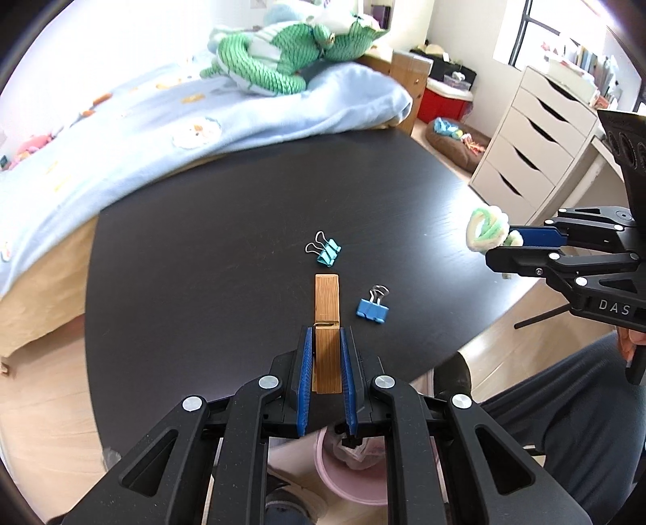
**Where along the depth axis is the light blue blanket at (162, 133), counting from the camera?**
roughly 314 mm

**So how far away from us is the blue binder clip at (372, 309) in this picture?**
roughly 220 mm

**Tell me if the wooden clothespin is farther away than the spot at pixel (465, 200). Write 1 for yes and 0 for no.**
0

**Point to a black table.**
(202, 242)

